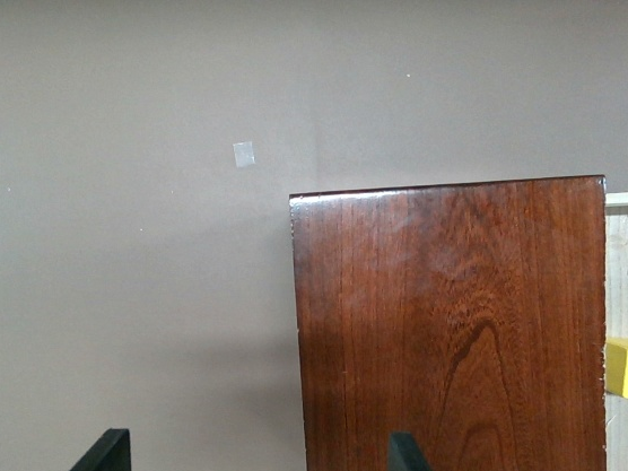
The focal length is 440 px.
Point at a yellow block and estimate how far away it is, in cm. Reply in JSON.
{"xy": [625, 352], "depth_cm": 40.0}
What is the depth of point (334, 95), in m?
0.547
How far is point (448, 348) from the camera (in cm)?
36.0
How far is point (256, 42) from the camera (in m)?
0.542
